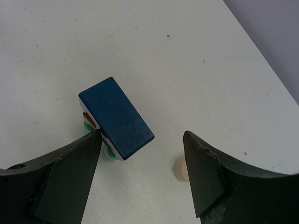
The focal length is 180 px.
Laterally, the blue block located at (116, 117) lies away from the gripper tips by 0.02 meters to the left.
